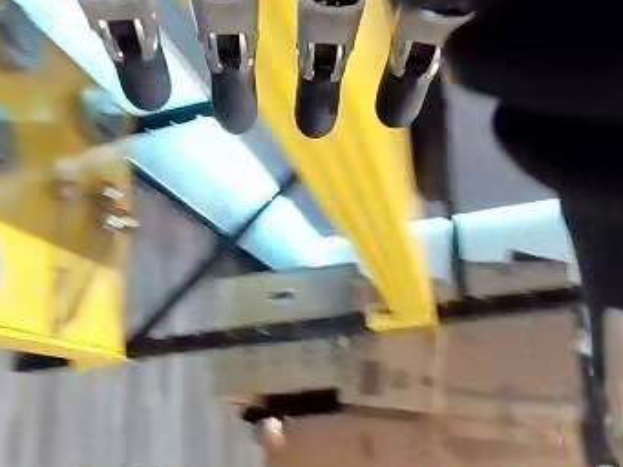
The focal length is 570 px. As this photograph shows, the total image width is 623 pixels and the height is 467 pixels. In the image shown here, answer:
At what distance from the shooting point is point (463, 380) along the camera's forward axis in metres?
1.335

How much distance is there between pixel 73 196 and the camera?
2.550 ft

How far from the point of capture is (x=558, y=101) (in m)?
0.060

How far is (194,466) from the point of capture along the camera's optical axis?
1.324 metres

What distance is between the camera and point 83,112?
2.674 ft

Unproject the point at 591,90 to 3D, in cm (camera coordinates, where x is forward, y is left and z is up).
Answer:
(5.6, -2.6, 1.3)

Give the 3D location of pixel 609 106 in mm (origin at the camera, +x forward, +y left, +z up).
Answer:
(56, -28, 12)

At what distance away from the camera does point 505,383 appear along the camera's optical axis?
1.318 m

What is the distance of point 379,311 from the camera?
0.786 metres

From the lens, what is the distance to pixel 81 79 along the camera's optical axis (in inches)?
32.36

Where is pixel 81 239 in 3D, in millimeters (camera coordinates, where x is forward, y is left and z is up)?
(776, 318, -10)

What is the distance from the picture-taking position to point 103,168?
2.747 ft
